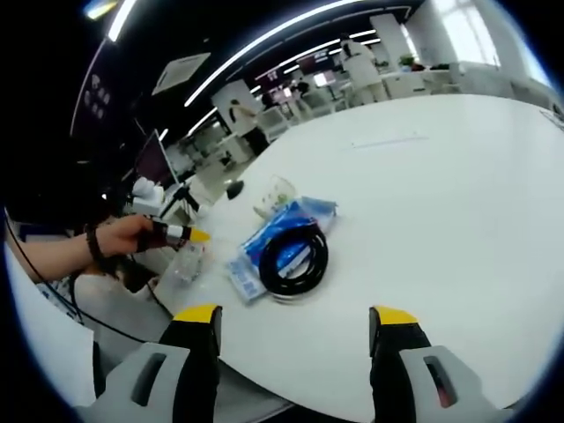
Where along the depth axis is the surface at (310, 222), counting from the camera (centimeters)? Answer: 30.3 cm.
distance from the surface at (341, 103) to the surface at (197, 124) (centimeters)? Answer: 383.5 cm.
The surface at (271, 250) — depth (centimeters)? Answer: 29.0 cm.
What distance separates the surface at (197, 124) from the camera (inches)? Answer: 163.8 in.
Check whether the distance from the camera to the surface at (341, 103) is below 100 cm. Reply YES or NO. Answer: NO.
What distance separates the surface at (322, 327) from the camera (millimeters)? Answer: 192 mm.
